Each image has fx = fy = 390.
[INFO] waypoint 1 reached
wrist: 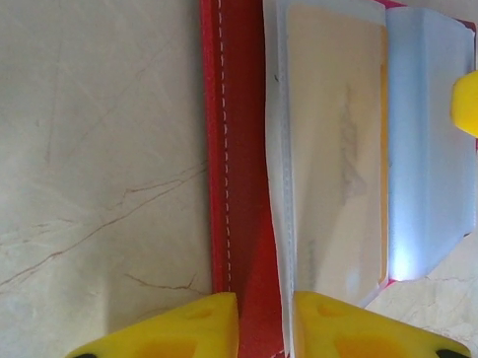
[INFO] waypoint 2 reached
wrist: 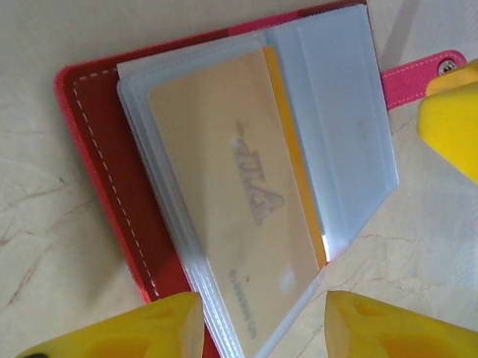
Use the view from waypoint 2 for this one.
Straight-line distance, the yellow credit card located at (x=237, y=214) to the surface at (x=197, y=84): 4 cm.
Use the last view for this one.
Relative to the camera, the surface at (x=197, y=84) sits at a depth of 10 cm.
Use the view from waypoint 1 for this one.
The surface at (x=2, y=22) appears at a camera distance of 6 cm.
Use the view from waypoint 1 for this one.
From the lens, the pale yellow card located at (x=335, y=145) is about 10 cm away.
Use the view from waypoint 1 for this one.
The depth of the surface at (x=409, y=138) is 13 cm.
